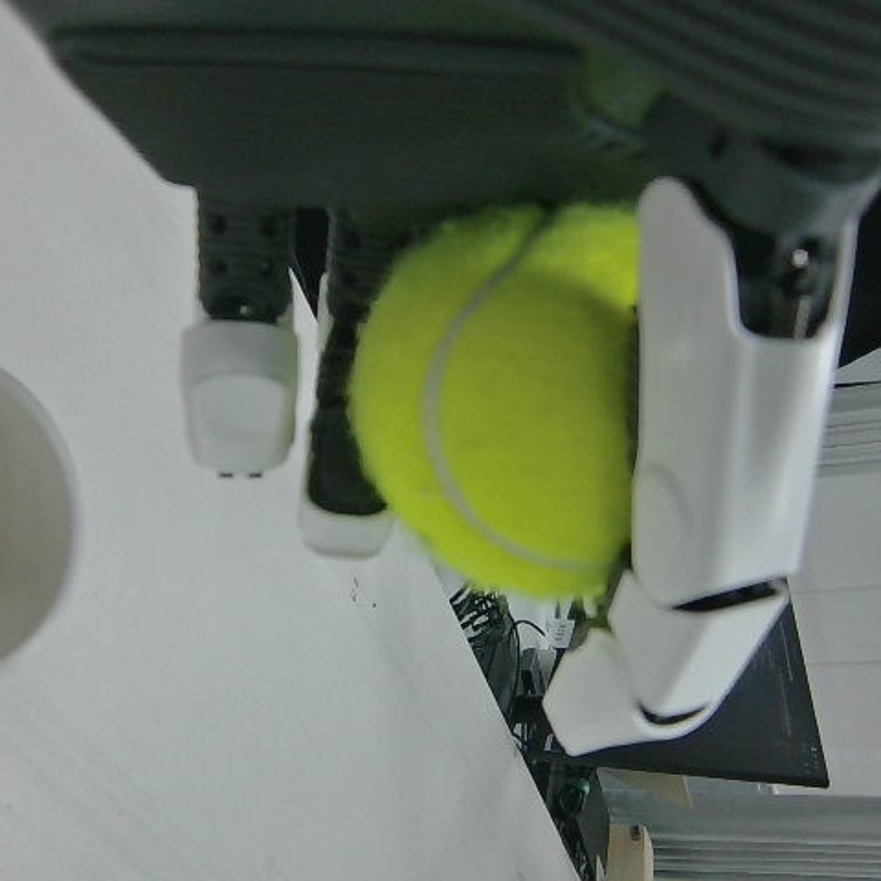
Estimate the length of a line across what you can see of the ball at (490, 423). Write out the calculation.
Actual size ≈ 5.2 cm
Opposite edges: (486, 586), (497, 210)
Size in pixels = √((497 - 486)² + (586 - 210)²) = 376 px
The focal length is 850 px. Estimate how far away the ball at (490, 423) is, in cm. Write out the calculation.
Depth = focal length × actual size / size in pixels = 850 × 5.2 / 376 = 11.8 cm
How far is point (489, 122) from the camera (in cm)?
8.7
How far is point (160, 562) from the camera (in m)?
0.446
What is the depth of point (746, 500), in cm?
8.9
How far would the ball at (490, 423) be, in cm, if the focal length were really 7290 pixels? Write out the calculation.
Depth = focal length × actual size / size in pixels = 7290 × 5.2 / 376 = 100.8 cm
